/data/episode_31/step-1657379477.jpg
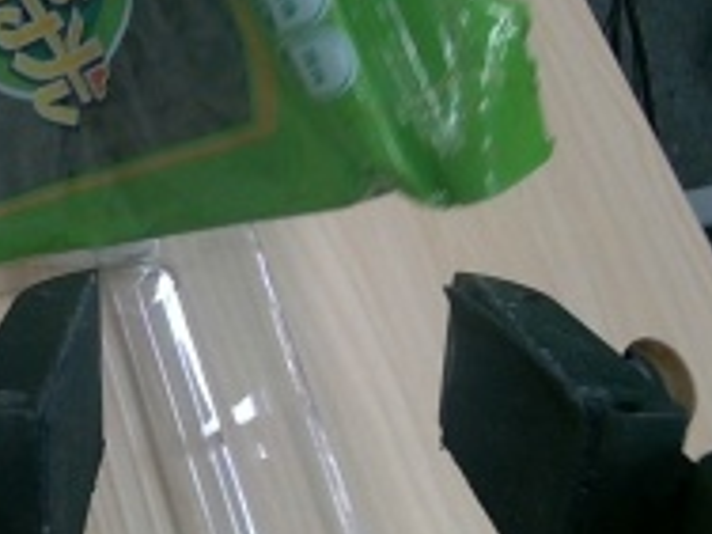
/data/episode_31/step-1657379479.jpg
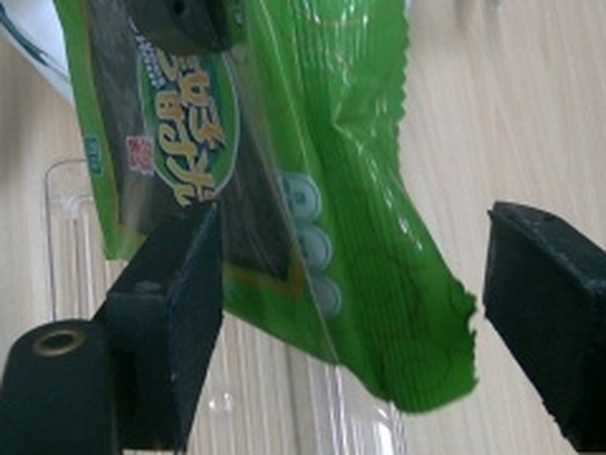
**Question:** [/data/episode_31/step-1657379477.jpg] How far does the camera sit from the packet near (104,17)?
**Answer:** Roughly 12.8 centimetres from the viewpoint.

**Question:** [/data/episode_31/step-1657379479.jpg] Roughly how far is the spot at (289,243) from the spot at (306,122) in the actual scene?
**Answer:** Around 3.0 centimetres, point to point.

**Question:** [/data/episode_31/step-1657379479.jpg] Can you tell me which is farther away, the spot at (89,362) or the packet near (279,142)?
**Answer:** I think the packet near (279,142).

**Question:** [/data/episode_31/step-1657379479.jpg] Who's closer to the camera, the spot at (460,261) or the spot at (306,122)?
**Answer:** It looks like the spot at (306,122) is nearer.

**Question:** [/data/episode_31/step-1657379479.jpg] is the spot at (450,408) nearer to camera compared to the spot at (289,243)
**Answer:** no

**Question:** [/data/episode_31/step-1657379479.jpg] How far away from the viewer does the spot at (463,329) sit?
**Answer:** That's 9.4 centimetres.

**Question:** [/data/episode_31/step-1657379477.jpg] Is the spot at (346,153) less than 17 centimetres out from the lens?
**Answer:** yes

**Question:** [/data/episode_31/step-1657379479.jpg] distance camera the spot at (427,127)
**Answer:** 38.4 centimetres.

